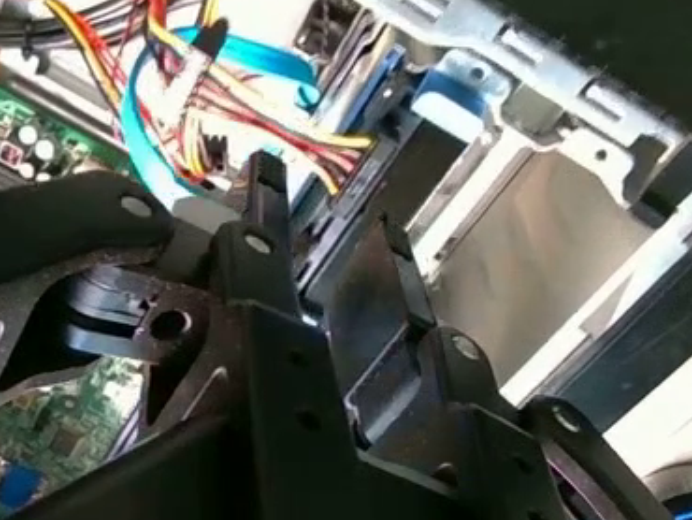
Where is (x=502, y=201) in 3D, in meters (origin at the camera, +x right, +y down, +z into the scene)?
(0.071, -0.027, 0.348)

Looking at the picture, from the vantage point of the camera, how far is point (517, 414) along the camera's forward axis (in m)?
0.121

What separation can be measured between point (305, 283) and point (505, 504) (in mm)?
126

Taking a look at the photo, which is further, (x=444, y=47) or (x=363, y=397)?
(x=444, y=47)

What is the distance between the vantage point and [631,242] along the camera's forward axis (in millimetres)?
193

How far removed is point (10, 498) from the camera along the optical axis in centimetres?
43.2

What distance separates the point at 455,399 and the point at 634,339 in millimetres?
95

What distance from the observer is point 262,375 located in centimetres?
8.5

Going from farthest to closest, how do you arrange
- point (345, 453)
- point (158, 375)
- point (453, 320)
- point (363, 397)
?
point (453, 320) → point (363, 397) → point (158, 375) → point (345, 453)

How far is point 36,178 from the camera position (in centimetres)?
33.5

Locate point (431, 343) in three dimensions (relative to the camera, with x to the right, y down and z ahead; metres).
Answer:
(0.014, 0.014, 0.124)

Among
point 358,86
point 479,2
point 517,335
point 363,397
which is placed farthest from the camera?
point 517,335

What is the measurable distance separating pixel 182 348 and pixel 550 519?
55mm

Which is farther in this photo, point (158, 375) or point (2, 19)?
point (2, 19)

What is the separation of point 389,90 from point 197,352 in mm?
97

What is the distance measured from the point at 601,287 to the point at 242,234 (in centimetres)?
10.9

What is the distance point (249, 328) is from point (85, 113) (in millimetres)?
280

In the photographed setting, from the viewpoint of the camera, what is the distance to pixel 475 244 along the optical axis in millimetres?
350

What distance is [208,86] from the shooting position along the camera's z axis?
0.572 feet

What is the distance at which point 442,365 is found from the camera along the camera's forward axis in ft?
0.388

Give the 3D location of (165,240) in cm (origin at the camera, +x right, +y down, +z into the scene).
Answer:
(-2.7, -0.3, 10.8)

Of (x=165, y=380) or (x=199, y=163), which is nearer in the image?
(x=165, y=380)

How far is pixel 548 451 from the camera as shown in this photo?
11.5 cm
